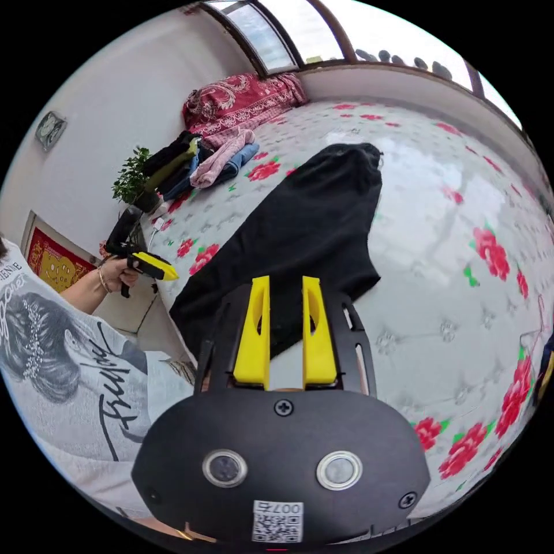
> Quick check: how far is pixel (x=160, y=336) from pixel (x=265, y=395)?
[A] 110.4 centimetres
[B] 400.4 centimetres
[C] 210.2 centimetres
[C]
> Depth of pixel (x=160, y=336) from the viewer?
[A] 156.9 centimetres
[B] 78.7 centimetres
[A]
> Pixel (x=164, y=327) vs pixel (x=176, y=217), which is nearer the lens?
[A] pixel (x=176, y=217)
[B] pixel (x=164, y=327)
[A]
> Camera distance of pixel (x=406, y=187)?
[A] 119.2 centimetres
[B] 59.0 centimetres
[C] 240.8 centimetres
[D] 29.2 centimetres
[D]
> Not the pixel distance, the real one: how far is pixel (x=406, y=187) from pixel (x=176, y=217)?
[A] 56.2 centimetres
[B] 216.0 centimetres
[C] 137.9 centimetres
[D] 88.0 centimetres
[D]
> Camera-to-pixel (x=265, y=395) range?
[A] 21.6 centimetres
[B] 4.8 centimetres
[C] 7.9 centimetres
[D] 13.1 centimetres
[B]
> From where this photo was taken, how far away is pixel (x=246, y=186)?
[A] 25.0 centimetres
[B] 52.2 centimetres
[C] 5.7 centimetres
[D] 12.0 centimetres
[B]
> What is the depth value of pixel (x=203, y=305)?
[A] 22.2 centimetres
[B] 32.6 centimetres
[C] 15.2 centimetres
[B]
